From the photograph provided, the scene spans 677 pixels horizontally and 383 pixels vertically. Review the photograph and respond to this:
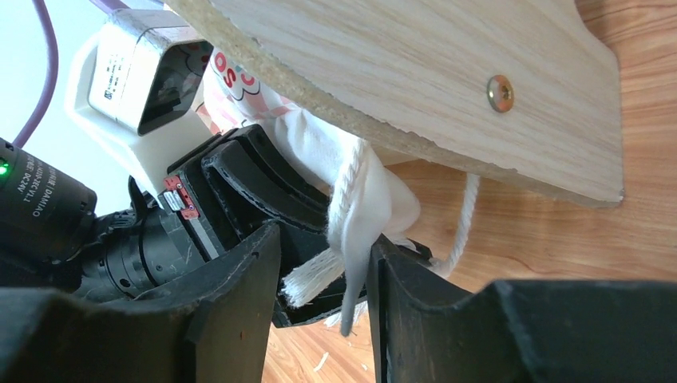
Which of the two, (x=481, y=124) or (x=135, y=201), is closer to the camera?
(x=481, y=124)

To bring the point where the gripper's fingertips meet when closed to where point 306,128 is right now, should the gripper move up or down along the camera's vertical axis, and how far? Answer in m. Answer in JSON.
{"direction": "up", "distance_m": 0.048}

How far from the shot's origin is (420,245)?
0.183 metres

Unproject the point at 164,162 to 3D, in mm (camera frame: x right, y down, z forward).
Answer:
(-74, -12, 148)

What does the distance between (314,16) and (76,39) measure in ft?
2.913

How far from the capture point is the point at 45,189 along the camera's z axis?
0.154m

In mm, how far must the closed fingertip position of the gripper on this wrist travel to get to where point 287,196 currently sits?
28

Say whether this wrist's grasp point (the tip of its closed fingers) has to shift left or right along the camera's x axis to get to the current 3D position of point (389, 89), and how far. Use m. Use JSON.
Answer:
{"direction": "right", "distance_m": 0.019}

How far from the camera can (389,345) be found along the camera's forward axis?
8.3 cm

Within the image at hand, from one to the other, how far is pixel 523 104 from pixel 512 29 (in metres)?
0.026

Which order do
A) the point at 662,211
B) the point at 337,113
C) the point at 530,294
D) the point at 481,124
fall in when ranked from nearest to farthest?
1. the point at 530,294
2. the point at 337,113
3. the point at 481,124
4. the point at 662,211

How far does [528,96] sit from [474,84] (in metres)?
0.030

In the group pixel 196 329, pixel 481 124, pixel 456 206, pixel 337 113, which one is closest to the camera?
pixel 196 329

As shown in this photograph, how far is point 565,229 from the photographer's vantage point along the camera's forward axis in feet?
0.574

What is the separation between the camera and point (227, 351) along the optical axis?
0.078m

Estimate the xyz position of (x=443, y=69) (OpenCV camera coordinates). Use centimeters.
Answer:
(3.0, -3.4, 9.6)

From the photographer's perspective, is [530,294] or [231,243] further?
[231,243]

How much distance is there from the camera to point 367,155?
5.21 inches

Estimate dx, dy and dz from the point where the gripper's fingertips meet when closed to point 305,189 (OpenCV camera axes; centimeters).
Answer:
(-1.0, -1.8, 2.9)

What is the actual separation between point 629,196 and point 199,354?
18.6 centimetres

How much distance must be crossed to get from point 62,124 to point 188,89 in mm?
754

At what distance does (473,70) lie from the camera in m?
0.103

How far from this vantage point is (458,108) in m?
0.098

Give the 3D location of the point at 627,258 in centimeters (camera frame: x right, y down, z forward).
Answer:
(13.1, 3.1, 15.2)

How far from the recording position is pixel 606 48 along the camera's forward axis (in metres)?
0.160

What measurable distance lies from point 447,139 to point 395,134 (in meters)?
0.017

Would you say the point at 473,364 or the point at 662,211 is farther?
the point at 662,211
